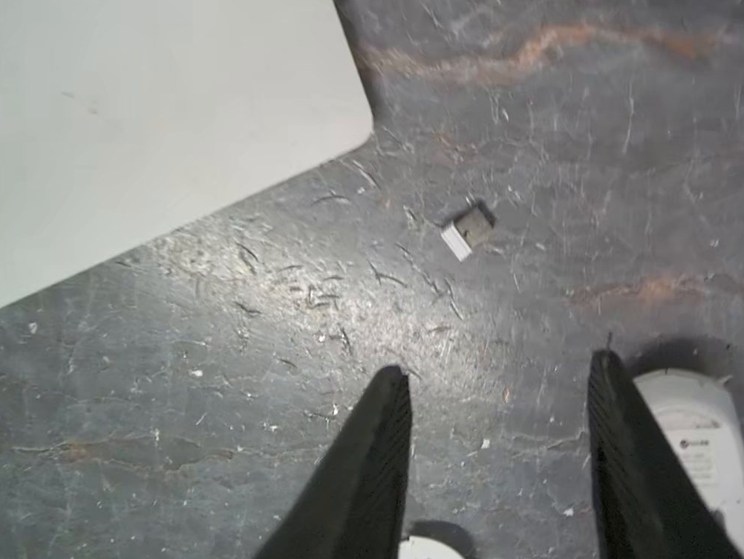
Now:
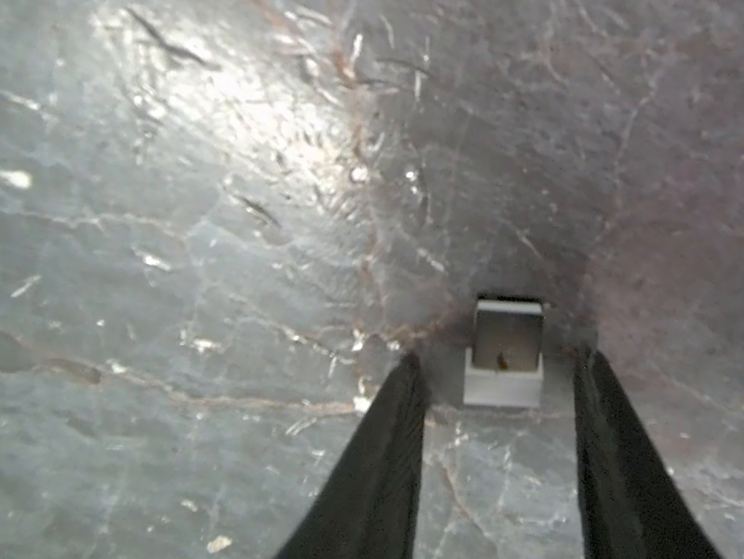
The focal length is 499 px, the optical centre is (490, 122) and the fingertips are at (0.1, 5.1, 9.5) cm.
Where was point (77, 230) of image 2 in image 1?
[220, 389]
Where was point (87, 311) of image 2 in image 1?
[225, 423]
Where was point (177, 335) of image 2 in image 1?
[262, 426]
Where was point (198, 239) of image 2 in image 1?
[266, 380]
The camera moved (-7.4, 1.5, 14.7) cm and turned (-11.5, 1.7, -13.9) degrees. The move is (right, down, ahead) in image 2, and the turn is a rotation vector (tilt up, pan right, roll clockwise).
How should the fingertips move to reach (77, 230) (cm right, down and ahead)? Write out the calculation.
In image 1: (220, 389)
Lens distortion: small
With the camera's turn undone = (220, 389) rotated by (11.5, -1.7, 13.9) degrees = (178, 207)
Parallax in x = 178 - 77 = 101 px
Pixels from centre = 178 - 490 = -312 px
Depth = (focal length · move right - pixels from centre · move ahead) / parallax = (499 · (-7.4) - (-312) · 14.7) / 101 = (-3692.6 - (-4586.4)) / 101 = 893.8 / 101 = 8.8 cm
Right of the camera = (x - centre x) · depth / focal length = (77 - 490) · 8.8 / 499 = -7.3 cm
Down from the camera = (y - centre y) · depth / focal length = (230 - 122) · 8.8 / 499 = 1.9 cm
Offset = (right, down, depth) - fingertips = (-7.3, 1.9, 8.8) - (0.1, 5.1, 9.5) = (-7.4, -3.2, -0.7) cm
Is that point where the fingertips would close? no
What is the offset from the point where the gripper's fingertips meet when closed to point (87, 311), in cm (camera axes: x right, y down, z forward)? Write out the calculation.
In image 1: (225, 423)
Lens distortion: small
With the camera's turn undone = (225, 423) rotated by (11.5, -1.7, 13.9) degrees = (179, 238)
Parallax in x = 179 - 87 = 92 px
Pixels from centre = 179 - 490 = -311 px
Depth = (focal length · move right - pixels from centre · move ahead) / parallax = (499 · (-7.4) - (-311) · 14.7) / 92 = (-3692.6 - (-4571.7)) / 92 = 879.1 / 92 = 9.6 cm
Right of the camera ≈ -7.7 cm
Down from the camera ≈ 3.4 cm
Offset = (right, down, depth) - fingertips = (-7.7, 3.4, 9.6) - (0.1, 5.1, 9.5) = (-7.8, -1.7, 0.1) cm
Is that point where the fingertips would close? no
